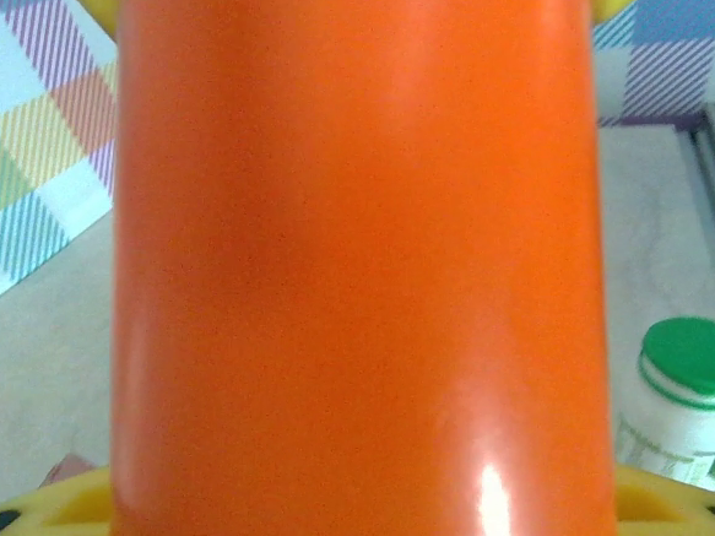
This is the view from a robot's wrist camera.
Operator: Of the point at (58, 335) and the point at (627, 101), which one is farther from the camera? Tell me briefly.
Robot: It's the point at (627, 101).
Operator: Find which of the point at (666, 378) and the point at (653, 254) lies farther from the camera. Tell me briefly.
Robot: Probably the point at (653, 254).
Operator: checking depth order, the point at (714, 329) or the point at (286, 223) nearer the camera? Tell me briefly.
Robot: The point at (286, 223) is in front.
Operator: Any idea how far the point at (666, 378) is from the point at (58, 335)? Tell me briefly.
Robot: Somewhere around 506 mm.
